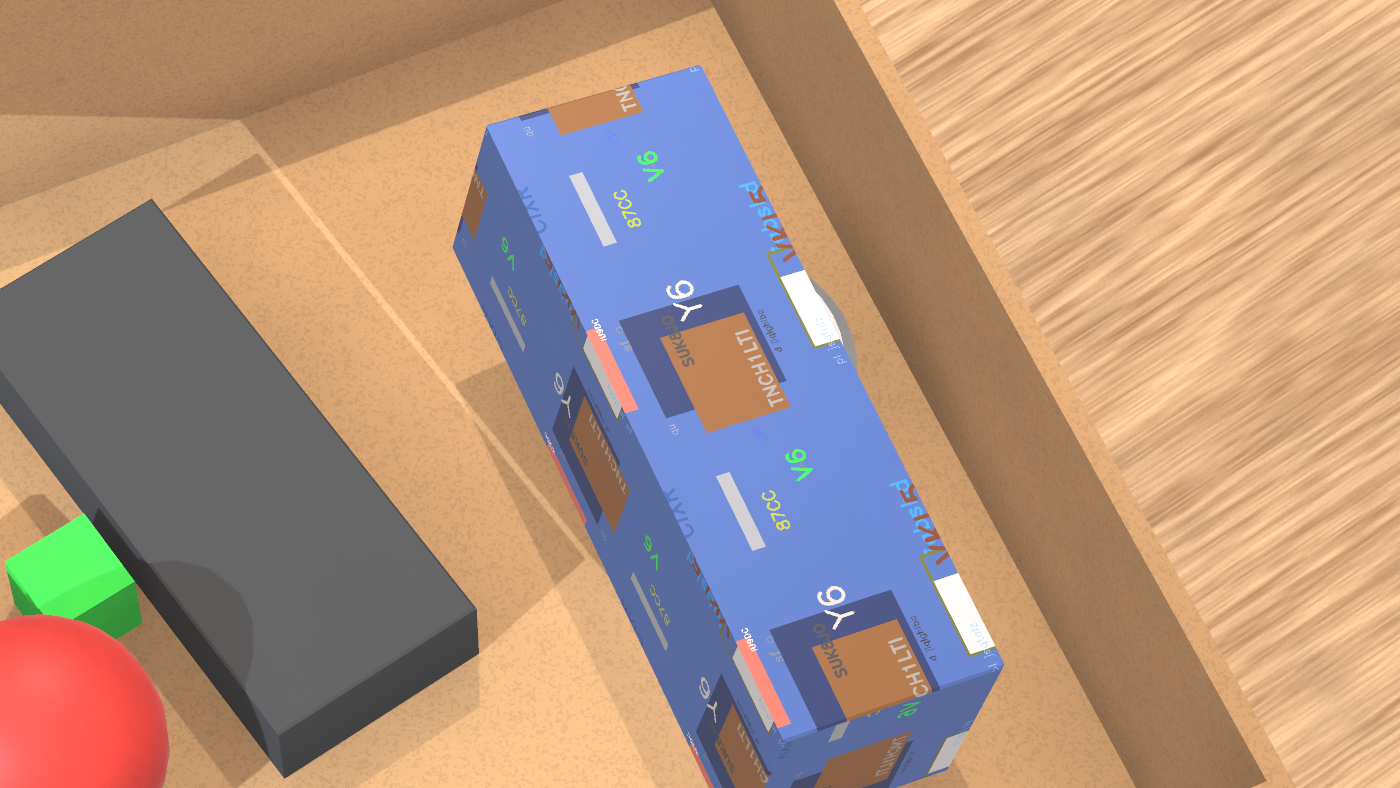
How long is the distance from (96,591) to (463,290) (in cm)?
16.5

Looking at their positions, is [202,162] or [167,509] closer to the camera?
[167,509]

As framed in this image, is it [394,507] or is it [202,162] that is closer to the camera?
[394,507]

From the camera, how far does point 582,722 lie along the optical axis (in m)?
1.51

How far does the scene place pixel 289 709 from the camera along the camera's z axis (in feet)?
4.83

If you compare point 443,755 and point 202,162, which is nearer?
point 443,755

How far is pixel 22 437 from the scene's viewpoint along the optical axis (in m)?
1.55

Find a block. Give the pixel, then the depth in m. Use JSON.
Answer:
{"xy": [75, 580], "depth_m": 1.496}

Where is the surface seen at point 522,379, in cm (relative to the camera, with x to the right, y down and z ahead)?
(-5.4, -0.4, 150.3)

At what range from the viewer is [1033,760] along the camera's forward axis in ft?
4.93

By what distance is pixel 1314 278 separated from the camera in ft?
5.22

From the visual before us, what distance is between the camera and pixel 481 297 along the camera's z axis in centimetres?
151.6

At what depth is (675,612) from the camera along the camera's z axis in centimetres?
143.7

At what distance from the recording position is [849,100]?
4.988ft

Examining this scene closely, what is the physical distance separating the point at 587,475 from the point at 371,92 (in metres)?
0.20

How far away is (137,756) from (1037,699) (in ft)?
0.91

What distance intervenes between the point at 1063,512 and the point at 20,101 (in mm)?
353

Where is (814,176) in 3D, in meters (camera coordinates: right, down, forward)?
(0.037, -0.070, 1.592)
